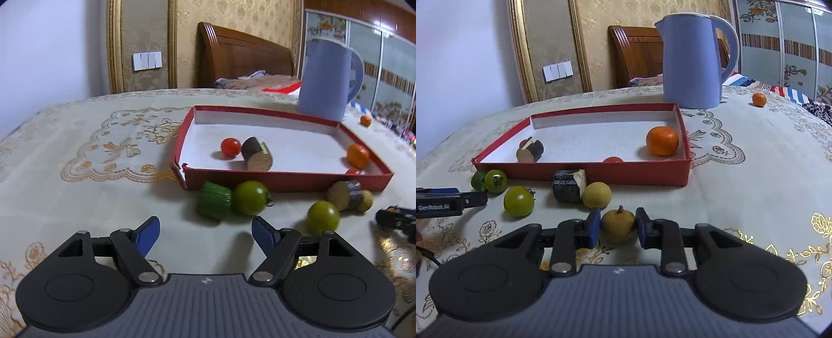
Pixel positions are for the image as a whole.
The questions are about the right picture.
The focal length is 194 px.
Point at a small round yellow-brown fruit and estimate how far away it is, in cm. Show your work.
Pixel: (618, 225)
Endpoints: (611, 210), (626, 241)
Size in the image = √((626 − 611)² + (241 − 210)²) = 34 px
Real size ≈ 2.4 cm
Depth = focal length × real size / size in the image = 194 × 2.4 / 34 = 13.7 cm
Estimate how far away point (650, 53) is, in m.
1.266
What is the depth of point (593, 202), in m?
0.184
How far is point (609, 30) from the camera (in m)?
1.100
